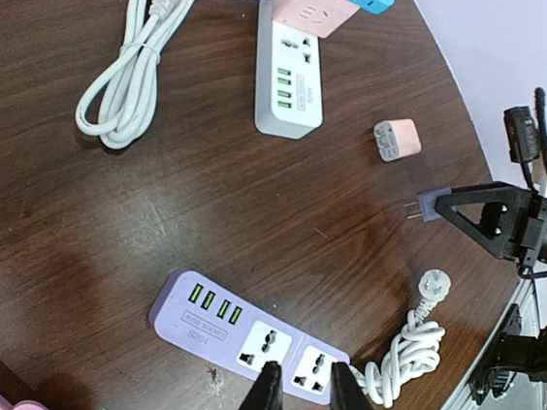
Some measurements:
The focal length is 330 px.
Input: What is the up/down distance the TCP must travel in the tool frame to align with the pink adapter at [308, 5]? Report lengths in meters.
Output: Looks like 0.142 m up.
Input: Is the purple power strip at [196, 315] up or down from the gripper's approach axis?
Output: Shift down.
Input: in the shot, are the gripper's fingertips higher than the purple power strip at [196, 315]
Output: Nope.
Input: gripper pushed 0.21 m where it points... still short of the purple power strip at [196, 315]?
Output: nope
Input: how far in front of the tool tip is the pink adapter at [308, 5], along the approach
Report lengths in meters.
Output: Close to 0.223 m.
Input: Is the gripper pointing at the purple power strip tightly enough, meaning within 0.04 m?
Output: nope
